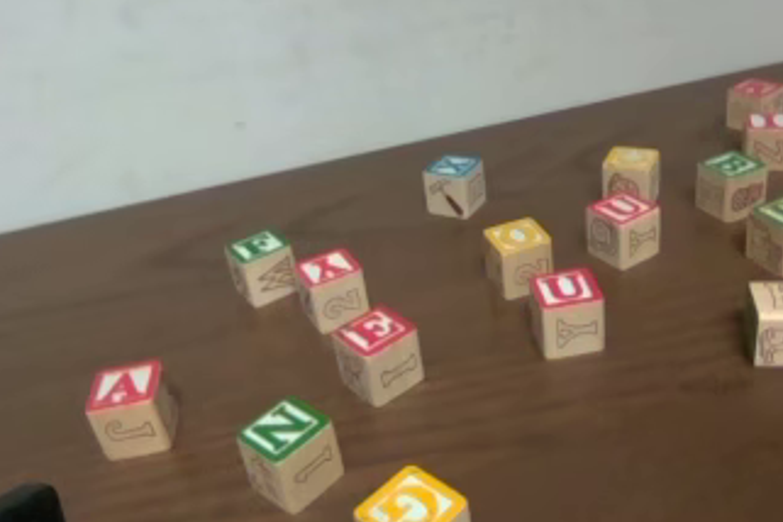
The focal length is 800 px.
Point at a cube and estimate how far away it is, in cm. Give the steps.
Location: (286, 442)
Edge pixels: (251, 486), (330, 423)
Span in the image = sqrt((330 - 251)^2 + (486 - 423)^2) = 101 px
Physical span: about 4.2 cm
Depth = focal length * physical span / span in the image = 800 * 4.2 / 101 = 33.3 cm
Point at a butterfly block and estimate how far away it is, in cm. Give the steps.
Location: (130, 408)
Edge pixels: (123, 366), (140, 455)
Span in the image = sqrt((140 - 123)^2 + (455 - 366)^2) = 91 px
Physical span: about 4.1 cm
Depth = focal length * physical span / span in the image = 800 * 4.1 / 91 = 36.0 cm
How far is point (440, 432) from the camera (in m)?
0.351
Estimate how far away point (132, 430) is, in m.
0.350
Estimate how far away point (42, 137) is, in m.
0.560
